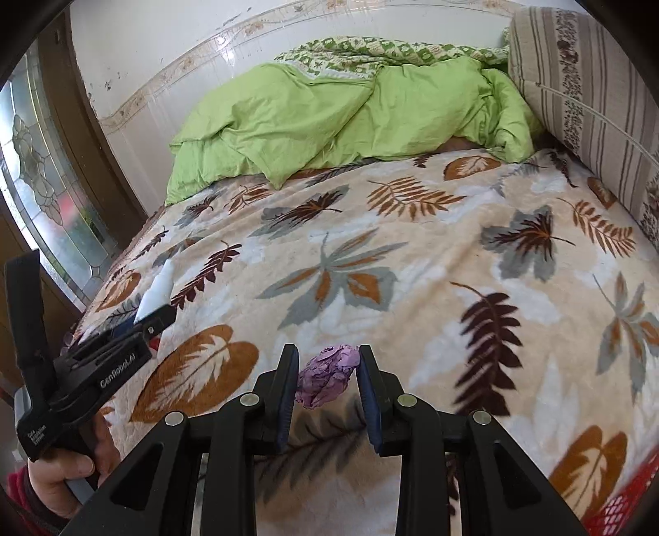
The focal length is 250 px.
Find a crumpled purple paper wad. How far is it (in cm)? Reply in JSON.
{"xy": [328, 375], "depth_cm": 12.4}
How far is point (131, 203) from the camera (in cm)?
89.3
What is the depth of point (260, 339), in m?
0.24
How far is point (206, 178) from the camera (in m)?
0.59
